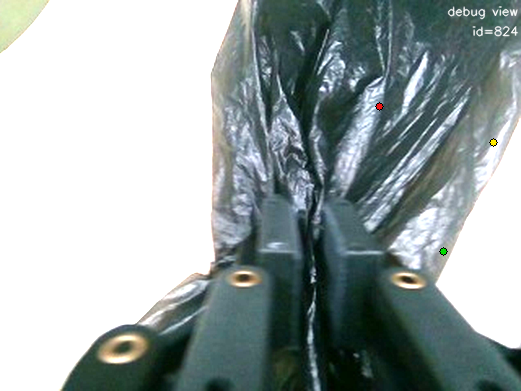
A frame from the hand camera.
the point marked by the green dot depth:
9.2cm
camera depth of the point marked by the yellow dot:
10.4cm
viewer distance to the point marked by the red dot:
11.2cm
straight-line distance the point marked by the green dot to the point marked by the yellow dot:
4.0cm
